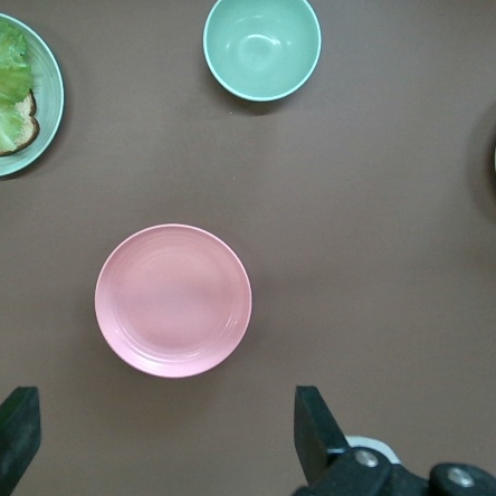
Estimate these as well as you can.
Operator: Is the gap between the fingertips and the pink plate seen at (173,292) smaller than 7 inches?
Robot: nope
